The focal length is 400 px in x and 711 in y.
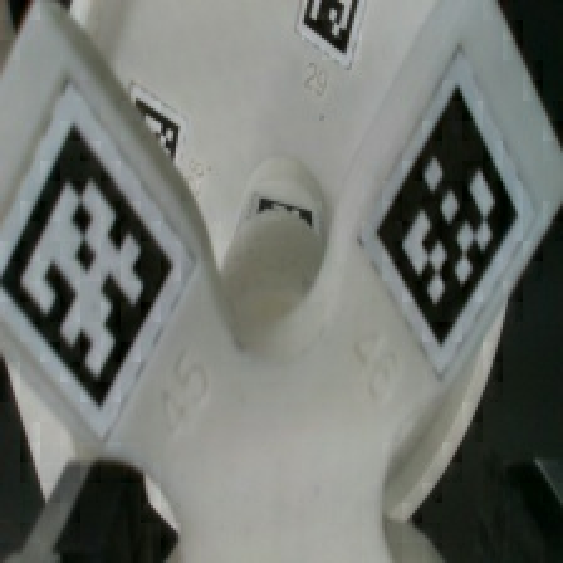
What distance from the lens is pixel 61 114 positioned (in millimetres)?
64

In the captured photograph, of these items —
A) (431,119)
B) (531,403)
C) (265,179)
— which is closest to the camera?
(431,119)

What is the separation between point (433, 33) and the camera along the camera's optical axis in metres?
0.068

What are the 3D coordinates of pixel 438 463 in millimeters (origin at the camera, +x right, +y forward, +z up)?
(76, 197, -52)

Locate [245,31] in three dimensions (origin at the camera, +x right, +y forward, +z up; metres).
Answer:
(-0.018, 0.172, 0.060)

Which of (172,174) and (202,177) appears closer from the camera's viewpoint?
(172,174)

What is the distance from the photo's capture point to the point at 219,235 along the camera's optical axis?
190 millimetres

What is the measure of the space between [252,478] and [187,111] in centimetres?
12.6

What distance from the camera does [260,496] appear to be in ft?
0.259

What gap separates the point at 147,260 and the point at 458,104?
0.184ft

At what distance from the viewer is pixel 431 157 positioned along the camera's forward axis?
0.231 ft

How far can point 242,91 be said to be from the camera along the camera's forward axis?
177 mm

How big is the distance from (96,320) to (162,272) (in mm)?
12

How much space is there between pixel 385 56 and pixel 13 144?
0.146m

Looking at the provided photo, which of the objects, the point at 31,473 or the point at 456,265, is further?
the point at 31,473

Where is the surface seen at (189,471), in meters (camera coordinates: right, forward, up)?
(-0.018, 0.076, -0.021)

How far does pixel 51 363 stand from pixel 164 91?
121 millimetres

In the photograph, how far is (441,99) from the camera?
0.069m

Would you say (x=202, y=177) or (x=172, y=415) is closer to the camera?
(x=172, y=415)

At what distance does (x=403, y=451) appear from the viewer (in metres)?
0.208

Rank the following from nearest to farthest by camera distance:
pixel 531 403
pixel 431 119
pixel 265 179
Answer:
pixel 431 119, pixel 265 179, pixel 531 403

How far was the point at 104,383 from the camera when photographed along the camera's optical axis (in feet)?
0.236
